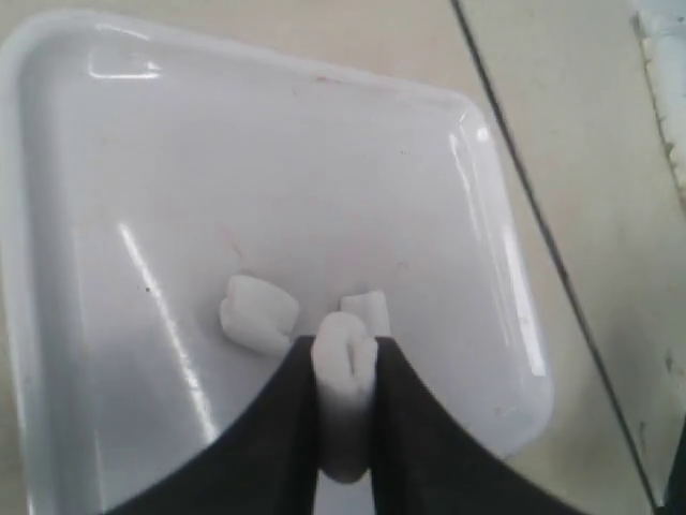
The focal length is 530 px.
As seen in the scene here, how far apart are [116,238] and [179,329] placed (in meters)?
0.034

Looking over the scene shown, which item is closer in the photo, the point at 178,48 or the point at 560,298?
the point at 178,48

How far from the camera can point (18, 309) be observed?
139 mm

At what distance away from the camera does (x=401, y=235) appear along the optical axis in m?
0.254

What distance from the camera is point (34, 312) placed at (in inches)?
5.46

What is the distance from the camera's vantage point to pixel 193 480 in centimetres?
6.5

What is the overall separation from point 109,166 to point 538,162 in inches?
12.07

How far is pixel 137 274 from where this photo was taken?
0.535ft

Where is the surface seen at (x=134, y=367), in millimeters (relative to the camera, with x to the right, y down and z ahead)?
(-61, 39, 156)

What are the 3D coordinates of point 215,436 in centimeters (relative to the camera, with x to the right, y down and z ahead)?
(-4.0, 6.5, 17.0)

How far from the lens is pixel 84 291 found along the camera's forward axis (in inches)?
5.93

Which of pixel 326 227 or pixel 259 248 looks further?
pixel 326 227

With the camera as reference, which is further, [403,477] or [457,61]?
[457,61]

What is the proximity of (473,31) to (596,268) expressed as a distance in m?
0.203

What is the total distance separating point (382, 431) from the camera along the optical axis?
9.1cm

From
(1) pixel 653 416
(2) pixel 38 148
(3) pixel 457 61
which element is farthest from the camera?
(1) pixel 653 416

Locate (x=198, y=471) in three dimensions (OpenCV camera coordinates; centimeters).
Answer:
(-1.8, 3.0, 6.8)

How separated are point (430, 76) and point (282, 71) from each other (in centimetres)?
11.9

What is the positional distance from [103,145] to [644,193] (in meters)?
0.530

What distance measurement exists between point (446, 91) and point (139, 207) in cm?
19.4

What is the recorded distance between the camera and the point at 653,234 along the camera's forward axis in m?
0.524

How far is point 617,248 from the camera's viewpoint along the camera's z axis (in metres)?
0.451

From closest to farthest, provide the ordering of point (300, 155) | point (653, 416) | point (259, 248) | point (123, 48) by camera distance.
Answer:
point (123, 48) → point (259, 248) → point (300, 155) → point (653, 416)
